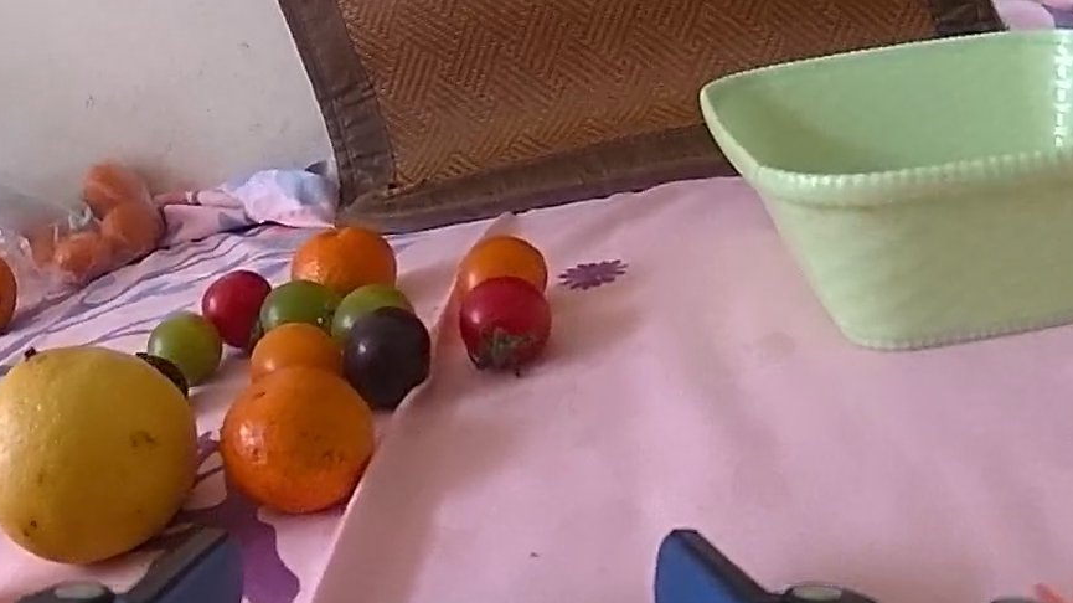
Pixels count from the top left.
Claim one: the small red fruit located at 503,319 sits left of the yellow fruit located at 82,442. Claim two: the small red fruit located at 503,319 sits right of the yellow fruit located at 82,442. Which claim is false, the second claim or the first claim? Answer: the first claim
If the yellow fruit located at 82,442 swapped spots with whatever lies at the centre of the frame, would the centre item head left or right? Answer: left
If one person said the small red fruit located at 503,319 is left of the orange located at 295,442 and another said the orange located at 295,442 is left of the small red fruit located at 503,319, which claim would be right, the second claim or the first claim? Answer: the second claim
